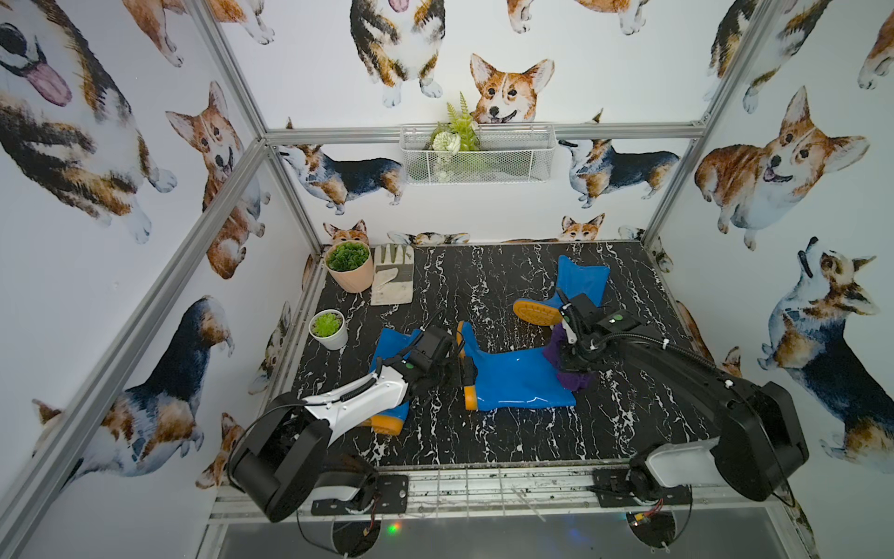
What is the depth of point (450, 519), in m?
0.739
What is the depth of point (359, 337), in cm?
100.8
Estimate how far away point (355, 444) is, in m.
0.823
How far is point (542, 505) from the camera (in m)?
0.752
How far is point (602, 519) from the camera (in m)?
0.730
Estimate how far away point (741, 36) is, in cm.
79.9
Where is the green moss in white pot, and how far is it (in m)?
(325, 325), 0.910 m
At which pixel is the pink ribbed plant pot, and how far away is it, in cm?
(349, 263), 104.3 cm
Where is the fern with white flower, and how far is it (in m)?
(455, 144), 0.829 m
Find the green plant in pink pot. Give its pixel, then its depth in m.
(345, 256), 1.042 m
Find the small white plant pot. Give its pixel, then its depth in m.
(328, 327), 0.915 m
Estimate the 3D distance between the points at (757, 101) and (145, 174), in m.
1.267
